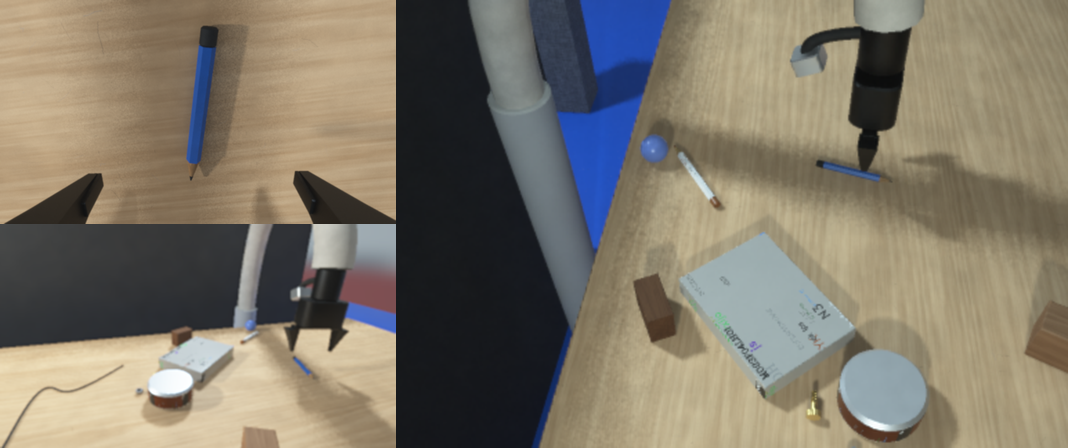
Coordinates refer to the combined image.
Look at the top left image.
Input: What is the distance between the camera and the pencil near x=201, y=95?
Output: 15.1 centimeters
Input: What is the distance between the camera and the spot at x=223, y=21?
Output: 14.3 centimeters
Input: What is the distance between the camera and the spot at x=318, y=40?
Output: 14.4 centimeters
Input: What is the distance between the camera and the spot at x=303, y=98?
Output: 15.9 centimeters
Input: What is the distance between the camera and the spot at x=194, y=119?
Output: 15.8 centimeters
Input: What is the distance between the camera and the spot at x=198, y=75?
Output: 14.8 centimeters
